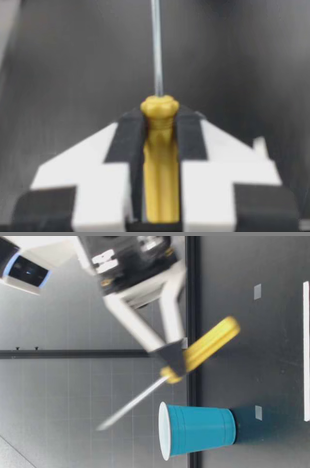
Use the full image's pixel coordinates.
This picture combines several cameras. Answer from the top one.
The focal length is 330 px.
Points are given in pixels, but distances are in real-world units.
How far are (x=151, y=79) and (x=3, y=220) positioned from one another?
20.7cm

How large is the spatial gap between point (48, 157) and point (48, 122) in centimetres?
4.7

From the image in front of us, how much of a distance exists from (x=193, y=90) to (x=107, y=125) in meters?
0.096

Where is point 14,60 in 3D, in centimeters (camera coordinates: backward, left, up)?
(-46.1, 19.5, 7.6)

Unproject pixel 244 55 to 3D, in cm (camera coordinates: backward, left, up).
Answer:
(-34.9, -9.4, 6.4)

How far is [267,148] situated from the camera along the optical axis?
0.286 metres

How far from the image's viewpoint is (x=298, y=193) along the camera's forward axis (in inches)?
10.13

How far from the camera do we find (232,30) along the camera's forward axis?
0.375 m

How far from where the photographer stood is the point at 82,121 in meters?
0.360

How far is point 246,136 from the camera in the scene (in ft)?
0.974

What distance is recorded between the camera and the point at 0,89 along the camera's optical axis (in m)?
0.436

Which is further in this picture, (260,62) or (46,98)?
(46,98)

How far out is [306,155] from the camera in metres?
0.272

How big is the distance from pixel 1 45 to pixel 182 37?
276mm

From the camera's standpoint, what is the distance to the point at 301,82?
311 millimetres

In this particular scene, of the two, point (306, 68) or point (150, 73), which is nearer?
point (306, 68)

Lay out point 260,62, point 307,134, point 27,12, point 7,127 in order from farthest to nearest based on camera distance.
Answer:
point 27,12, point 7,127, point 260,62, point 307,134

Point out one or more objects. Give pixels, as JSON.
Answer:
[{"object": "handle", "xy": [161, 160]}, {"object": "bare shaft", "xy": [156, 40]}]
